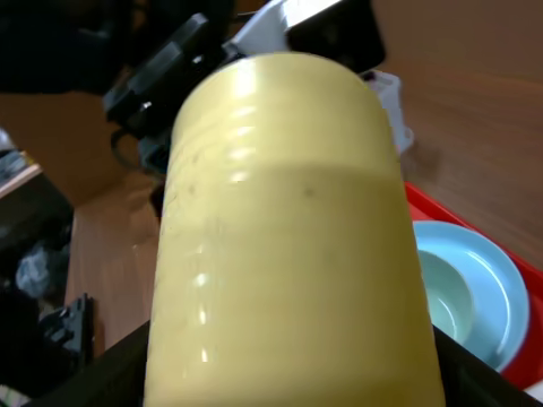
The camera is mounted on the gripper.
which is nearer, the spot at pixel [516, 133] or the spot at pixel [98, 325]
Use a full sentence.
Measured from the camera, the closer of the spot at pixel [516, 133] and the spot at pixel [98, 325] is the spot at pixel [516, 133].
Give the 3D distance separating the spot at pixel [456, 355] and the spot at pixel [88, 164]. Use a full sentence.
The distance separating the spot at pixel [456, 355] and the spot at pixel [88, 164] is roughly 92.8 cm.
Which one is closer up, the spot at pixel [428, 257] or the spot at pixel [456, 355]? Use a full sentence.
Of the spot at pixel [428, 257] and the spot at pixel [456, 355], the shallower in depth is the spot at pixel [456, 355].
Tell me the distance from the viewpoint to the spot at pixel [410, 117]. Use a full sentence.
From the look of it, the spot at pixel [410, 117] is 57.7 cm from the camera.
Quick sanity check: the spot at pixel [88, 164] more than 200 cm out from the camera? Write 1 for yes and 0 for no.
0
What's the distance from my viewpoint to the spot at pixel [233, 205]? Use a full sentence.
The depth of the spot at pixel [233, 205] is 7.2 cm.
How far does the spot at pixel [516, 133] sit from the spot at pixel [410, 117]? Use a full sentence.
The estimated distance from the spot at pixel [516, 133] to the spot at pixel [410, 117] is 16.4 cm.
